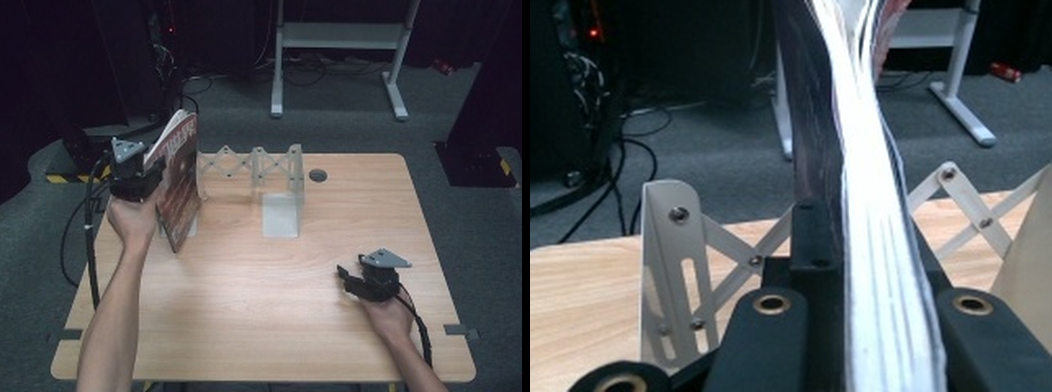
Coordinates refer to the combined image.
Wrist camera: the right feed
### Tell me the distance from the viewpoint to the spot at (533, 257).
0.40 m.

### What's the distance to the spot at (572, 131) from the camera position?
1.35 m.

### how far away is the spot at (903, 133) from the camera in this shot
1.75 m.

### The spot at (1012, 363) is how far from the camera?
0.06 m.

### Measure the straight-line distance from the spot at (671, 206) to the spot at (1011, 44).
2.35 m.

### How far away from the viewer does the spot at (604, 120) sit?
1.56 m.

### How much is the distance from the spot at (604, 120) to the spot at (533, 257)?
1.26 m.

### 0.9 m — is the spot at (1011, 44) closer than that to the camera? (Y/N)
N.

